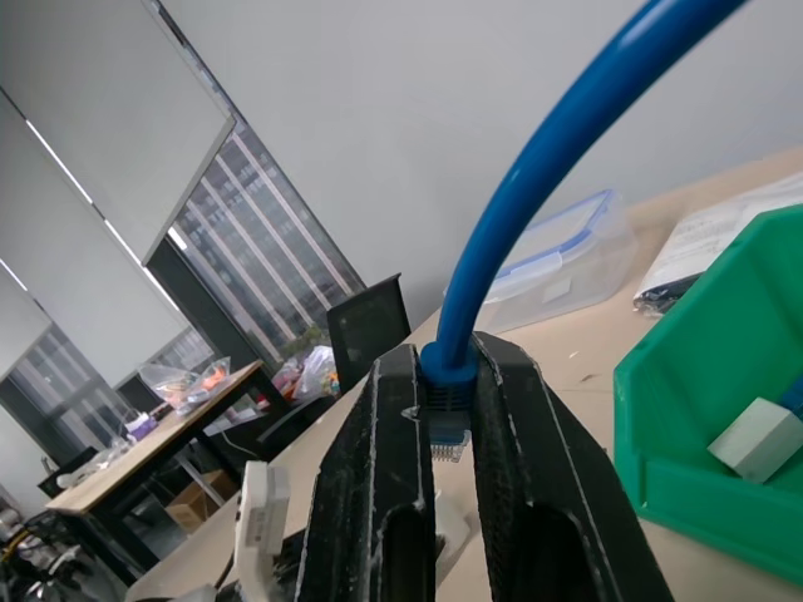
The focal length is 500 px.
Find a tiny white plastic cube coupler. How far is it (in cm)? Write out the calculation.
Location: (765, 435)
Opposite edges: (732, 468), (789, 412)
Apparent size = sqrt((789 - 732)^2 + (468 - 412)^2) = 80 px
Physical size ≈ 3.4 cm
Distance = focal length * physical size / apparent size = 500 * 3.4 / 80 = 21.2 cm
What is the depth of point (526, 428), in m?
0.066
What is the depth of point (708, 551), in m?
0.191
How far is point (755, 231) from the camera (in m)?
0.258
